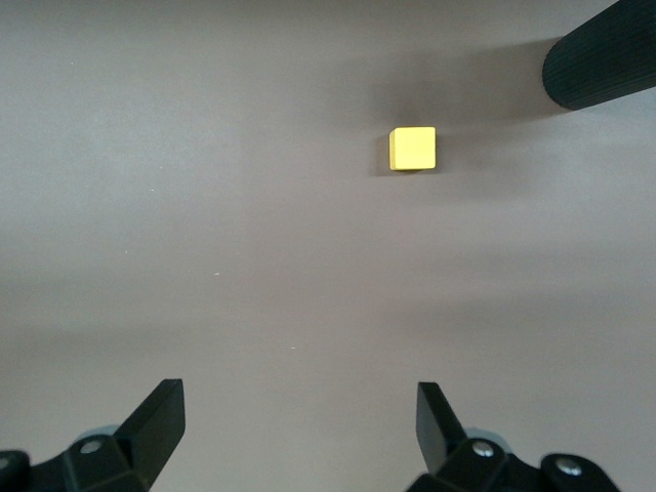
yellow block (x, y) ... (x=412, y=147)
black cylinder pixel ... (x=606, y=55)
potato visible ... no
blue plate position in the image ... no blue plate in this image
